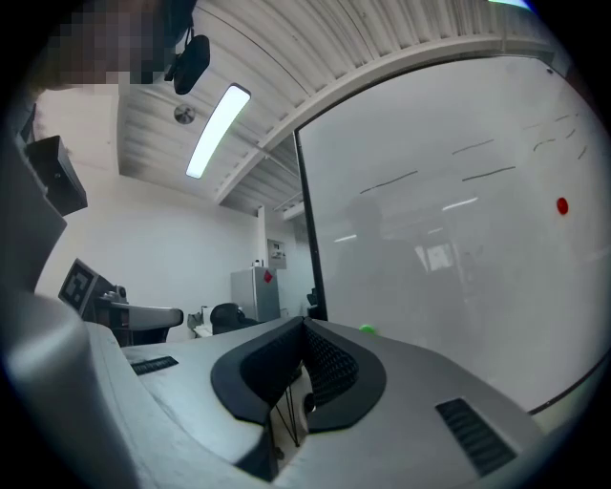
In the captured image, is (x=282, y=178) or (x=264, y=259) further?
(x=264, y=259)

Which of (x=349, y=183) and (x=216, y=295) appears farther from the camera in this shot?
(x=216, y=295)

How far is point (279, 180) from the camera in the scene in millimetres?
2608

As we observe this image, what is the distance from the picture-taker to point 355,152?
1.031 feet

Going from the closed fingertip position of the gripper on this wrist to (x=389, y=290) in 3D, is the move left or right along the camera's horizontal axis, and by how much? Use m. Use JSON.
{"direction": "right", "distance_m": 0.159}

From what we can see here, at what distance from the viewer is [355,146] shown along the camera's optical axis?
316 mm

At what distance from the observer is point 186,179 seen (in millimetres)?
2025

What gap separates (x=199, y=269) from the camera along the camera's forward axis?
2107mm

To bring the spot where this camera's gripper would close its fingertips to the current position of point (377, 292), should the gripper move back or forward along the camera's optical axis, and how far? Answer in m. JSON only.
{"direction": "forward", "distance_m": 0.134}

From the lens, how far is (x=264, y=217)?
3.223m

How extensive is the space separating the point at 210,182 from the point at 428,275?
10.119 feet

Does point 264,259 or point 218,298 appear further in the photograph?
point 264,259

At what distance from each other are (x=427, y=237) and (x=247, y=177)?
9.122ft

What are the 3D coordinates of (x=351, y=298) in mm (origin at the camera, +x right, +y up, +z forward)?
(95, -108, 266)

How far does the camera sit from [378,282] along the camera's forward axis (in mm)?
243

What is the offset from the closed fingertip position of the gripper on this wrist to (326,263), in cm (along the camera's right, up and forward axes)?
(5.6, 1.0, 20.7)

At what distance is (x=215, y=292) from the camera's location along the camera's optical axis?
220.9cm

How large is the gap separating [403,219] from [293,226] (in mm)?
3778

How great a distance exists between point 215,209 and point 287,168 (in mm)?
1710

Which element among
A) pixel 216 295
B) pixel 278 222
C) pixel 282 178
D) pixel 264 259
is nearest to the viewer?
pixel 216 295

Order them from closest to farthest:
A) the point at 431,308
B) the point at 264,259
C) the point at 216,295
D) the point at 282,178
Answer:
the point at 431,308 → the point at 216,295 → the point at 282,178 → the point at 264,259

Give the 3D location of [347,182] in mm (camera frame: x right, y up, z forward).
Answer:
(103, 141, 314)

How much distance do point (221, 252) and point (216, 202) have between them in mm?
1028

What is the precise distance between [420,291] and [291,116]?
1973 mm

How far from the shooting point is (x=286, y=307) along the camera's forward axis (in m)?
3.033

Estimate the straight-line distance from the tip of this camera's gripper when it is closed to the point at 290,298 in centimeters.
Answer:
332.5

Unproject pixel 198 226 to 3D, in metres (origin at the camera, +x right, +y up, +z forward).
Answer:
(-1.899, 0.301, 2.270)
